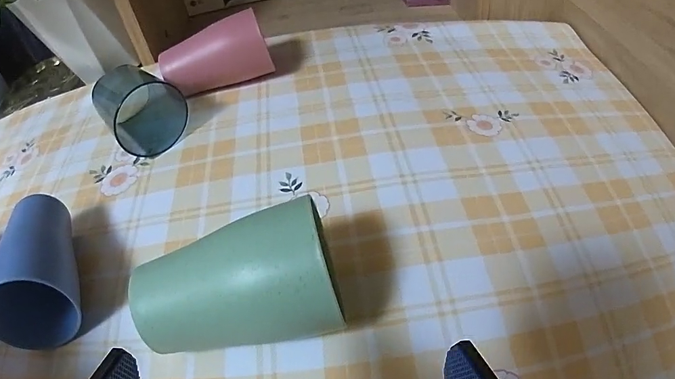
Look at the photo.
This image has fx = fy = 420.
Query: The green cup @ 254,280 stays where it is. Does the blue cup @ 29,305 need to be moved left or right to reach it?
Result: right
Query: In this photo, would you say the pink cup @ 225,54 is down or up from the green cup @ 254,280?
Result: up
Query: Relative to the blue cup @ 29,305, is the pink cup @ 225,54 on the left or the right in the image?
Result: right
Query: In the image, to move the blue cup @ 29,305 to the pink cup @ 225,54, is the direction down or up?
Result: up
Query: At a 2.5 cm opening, is the green cup @ 254,280 too wide for the gripper fingers?
Result: yes
Query: camera-relative depth of the pink cup @ 225,54 versus the green cup @ 254,280: farther or closer?
Result: farther
